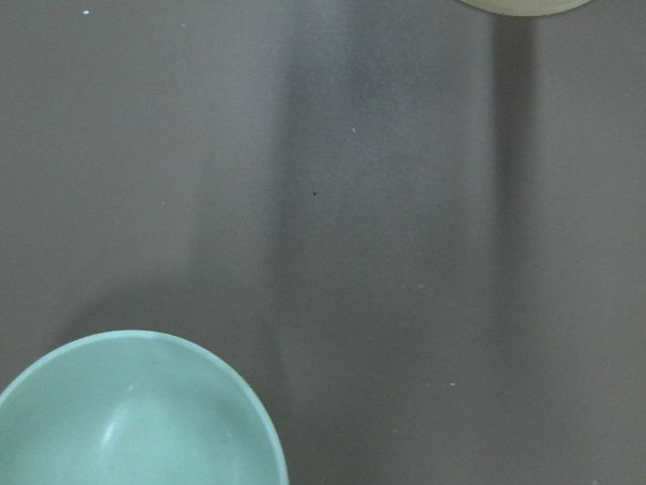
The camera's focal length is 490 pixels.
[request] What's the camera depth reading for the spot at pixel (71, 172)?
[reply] 28.3 cm
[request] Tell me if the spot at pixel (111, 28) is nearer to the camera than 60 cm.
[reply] Yes
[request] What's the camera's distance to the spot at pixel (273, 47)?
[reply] 29.7 cm
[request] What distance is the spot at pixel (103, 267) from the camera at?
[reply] 27.3 cm
